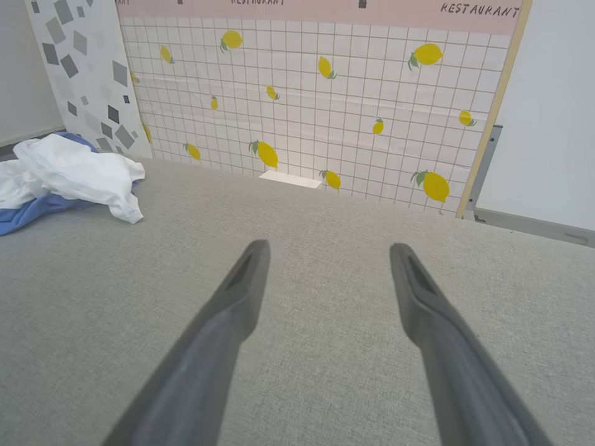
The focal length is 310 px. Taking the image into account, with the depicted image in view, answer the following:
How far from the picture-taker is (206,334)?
0.08 meters

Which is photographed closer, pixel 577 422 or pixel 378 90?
pixel 577 422

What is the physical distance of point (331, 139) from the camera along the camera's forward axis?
0.98m

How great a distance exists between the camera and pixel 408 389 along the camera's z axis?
0.23m

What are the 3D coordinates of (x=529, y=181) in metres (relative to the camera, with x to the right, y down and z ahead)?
(0.765, -0.138, 0.950)

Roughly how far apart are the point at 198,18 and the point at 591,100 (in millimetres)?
1194

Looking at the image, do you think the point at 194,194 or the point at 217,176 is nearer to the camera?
the point at 194,194

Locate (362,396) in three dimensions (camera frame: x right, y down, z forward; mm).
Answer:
(50, 131, 229)

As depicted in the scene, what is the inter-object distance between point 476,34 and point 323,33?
1.289ft

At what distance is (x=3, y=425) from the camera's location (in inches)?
9.09

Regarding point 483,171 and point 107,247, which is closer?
point 107,247

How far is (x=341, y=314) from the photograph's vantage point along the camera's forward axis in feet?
0.95

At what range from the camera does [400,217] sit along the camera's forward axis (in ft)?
1.47

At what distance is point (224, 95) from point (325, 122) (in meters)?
0.38

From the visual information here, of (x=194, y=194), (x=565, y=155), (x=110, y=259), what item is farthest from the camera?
(x=565, y=155)

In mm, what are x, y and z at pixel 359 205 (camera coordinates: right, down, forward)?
(98, -28, 472)

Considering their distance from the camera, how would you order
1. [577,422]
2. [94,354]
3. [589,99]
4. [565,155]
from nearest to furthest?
[577,422], [94,354], [589,99], [565,155]

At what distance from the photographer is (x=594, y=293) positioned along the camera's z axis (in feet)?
1.03

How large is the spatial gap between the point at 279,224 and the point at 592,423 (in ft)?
1.17

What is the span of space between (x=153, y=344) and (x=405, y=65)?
0.85 m

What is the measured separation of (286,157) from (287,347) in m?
0.89

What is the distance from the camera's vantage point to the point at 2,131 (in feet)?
5.35

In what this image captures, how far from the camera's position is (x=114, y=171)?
44.2 centimetres
